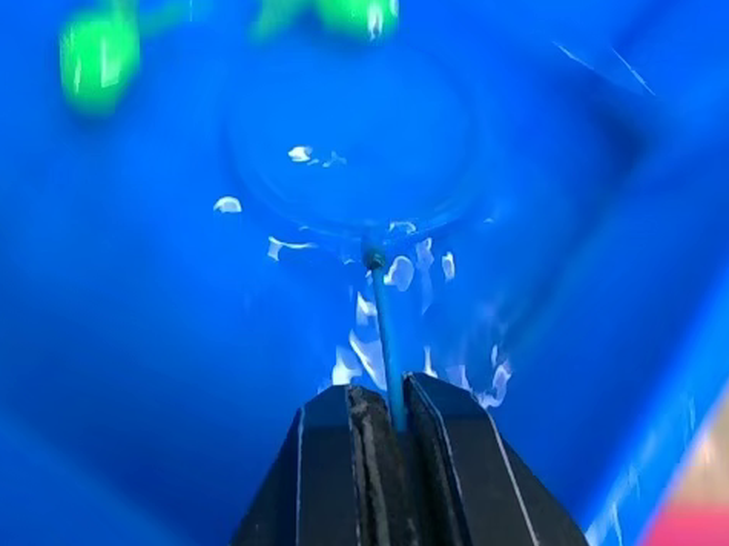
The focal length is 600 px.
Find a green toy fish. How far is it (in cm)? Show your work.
Pixel: (355, 3)
Opposite edges: (261, 6), (398, 6)
Size in the image = 398 − 261 = 137 px
Actual size ≈ 3.6 cm
Depth = focal length × actual size / size in the image = 600 × 3.6 / 137 = 15.8 cm
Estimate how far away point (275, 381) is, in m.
0.143
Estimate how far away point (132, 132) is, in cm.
14.8
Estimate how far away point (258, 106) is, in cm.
15.2
